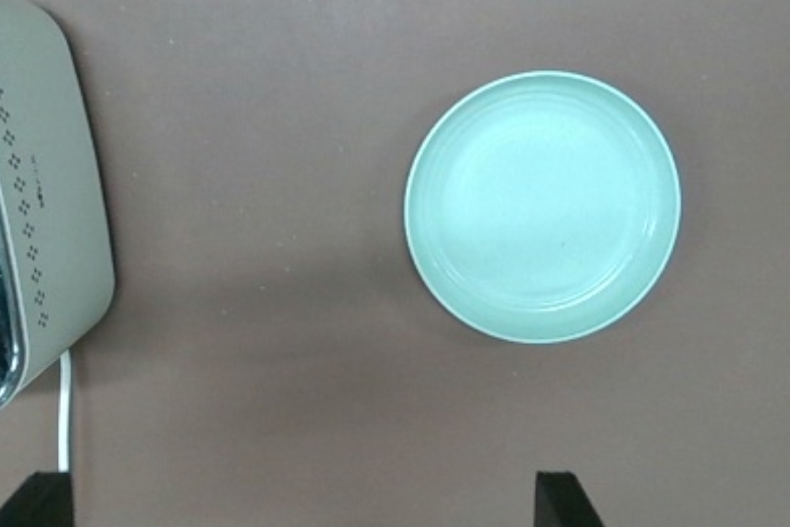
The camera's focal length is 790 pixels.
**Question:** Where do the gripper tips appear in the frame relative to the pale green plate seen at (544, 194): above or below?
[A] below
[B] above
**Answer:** [A]

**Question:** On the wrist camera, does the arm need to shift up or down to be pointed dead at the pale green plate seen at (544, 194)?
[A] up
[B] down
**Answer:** [A]

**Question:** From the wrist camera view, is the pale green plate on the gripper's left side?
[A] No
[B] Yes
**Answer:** [A]

